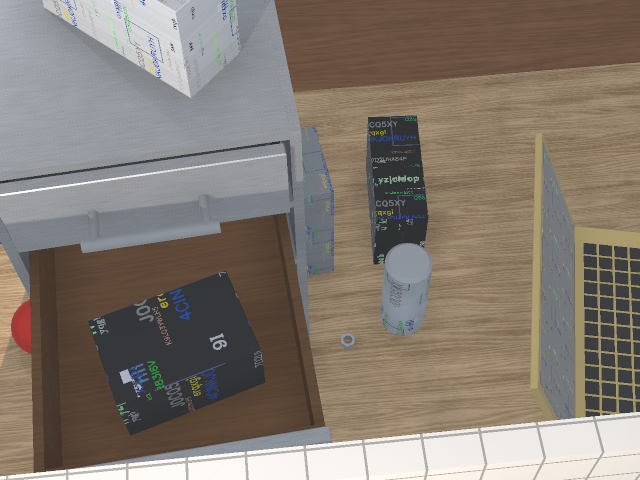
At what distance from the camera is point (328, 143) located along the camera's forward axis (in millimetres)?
1376

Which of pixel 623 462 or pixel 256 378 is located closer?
pixel 623 462

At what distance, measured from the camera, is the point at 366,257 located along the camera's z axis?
1279 mm

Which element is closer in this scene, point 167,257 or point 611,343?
point 167,257

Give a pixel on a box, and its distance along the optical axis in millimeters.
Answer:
(178, 352), 813 millimeters

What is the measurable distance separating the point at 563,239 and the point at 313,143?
0.318m

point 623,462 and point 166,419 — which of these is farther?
point 166,419

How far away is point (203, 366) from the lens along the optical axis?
0.806 m

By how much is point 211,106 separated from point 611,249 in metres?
0.663

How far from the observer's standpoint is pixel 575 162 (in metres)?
1.355

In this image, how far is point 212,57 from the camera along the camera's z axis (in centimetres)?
79.2

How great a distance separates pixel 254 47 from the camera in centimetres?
82.8

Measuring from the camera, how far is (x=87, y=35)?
0.837m

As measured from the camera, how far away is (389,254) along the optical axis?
3.690ft

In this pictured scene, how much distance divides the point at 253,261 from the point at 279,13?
75.75 inches

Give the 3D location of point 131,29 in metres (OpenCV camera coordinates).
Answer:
(-0.146, -0.163, 0.780)

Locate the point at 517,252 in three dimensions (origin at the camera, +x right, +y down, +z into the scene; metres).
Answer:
(0.250, 0.016, 1.280)

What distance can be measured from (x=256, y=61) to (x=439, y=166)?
1.892ft
